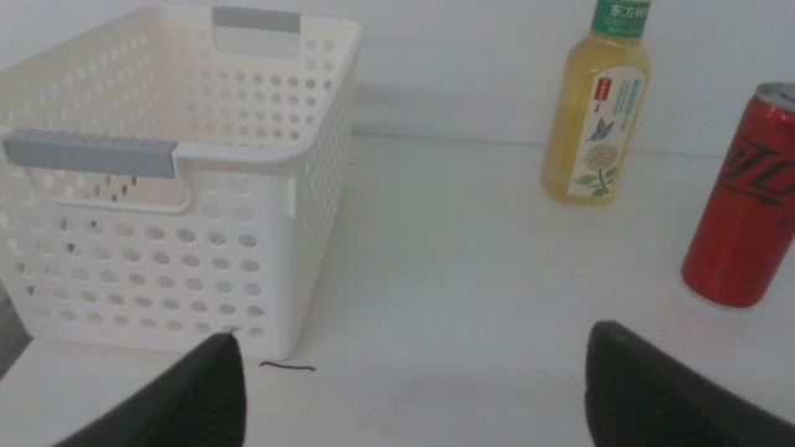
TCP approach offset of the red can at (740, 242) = 23.9 centimetres
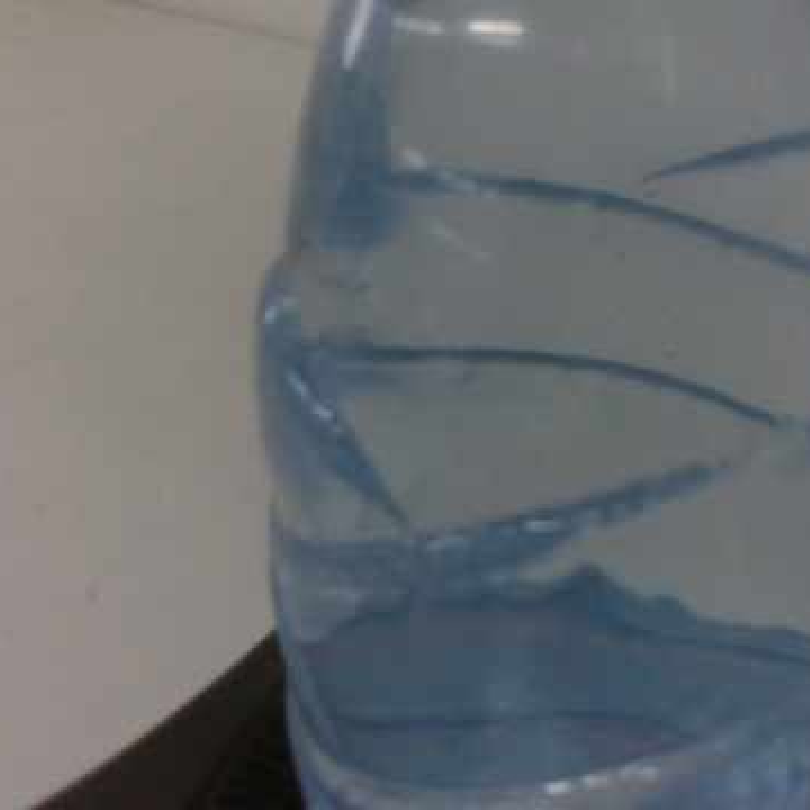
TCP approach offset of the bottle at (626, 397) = 15.2 centimetres
